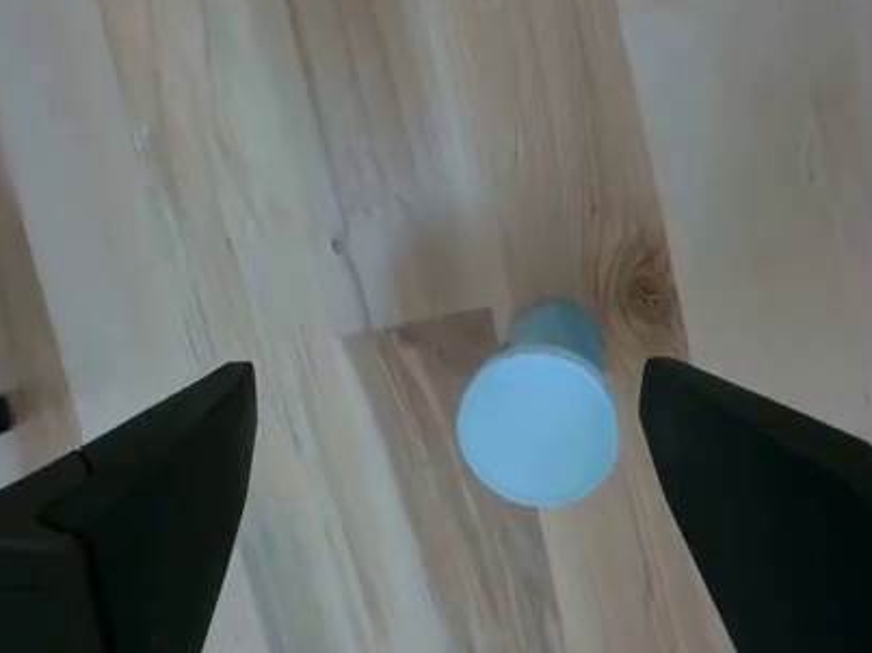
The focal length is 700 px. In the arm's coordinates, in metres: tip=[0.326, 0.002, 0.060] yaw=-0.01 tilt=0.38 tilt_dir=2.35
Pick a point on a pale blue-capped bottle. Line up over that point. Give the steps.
Pale blue-capped bottle: pixel (537, 424)
Spot straight below the gripper: (456, 383)
Error right in the image ≈ 0.014 m
Error up in the image ≈ -0.006 m
Image right, in the arm's axes = (cos(yaw), sin(yaw)) = (cos(-0.01), sin(-0.01)) = (1.000, -0.010)
Image up, in the arm's axes = (-sin(yaw), cos(yaw)) = (0.010, 1.000)
Move = error right × image right + error up × image up = 0.014 × (1.000, -0.010) + (-0.006) × (0.010, 1.000) = (0.014, -0.006) m
Goal = tip + move = (0.326, 0.002) + (0.014, -0.006) = (0.340, -0.004) m
Length of the move = √(0.014² + (-0.006)²) = 0.015 m
Lined up to begin with (within 0.02 m)? 0.015 < 0.02, so yes
